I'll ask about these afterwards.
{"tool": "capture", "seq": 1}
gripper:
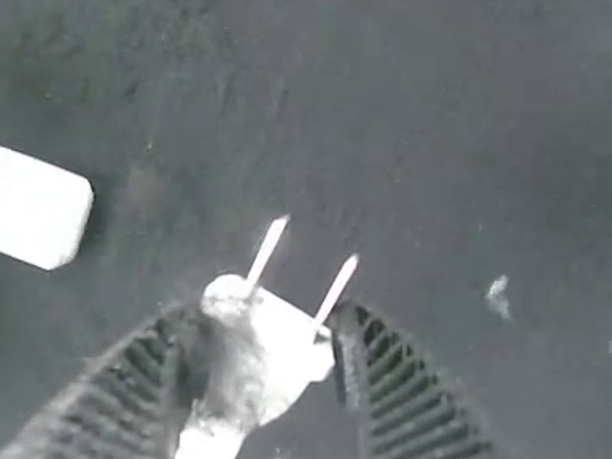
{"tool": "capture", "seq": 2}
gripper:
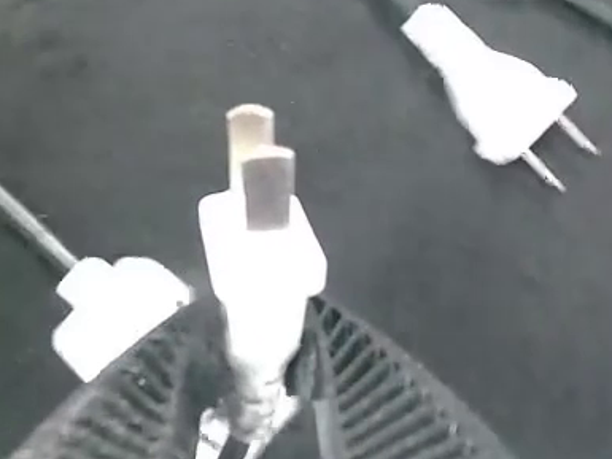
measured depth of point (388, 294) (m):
0.178
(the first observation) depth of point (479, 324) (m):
0.273
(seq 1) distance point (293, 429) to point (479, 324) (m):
0.081
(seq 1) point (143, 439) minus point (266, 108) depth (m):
-0.168
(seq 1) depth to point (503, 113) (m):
0.262
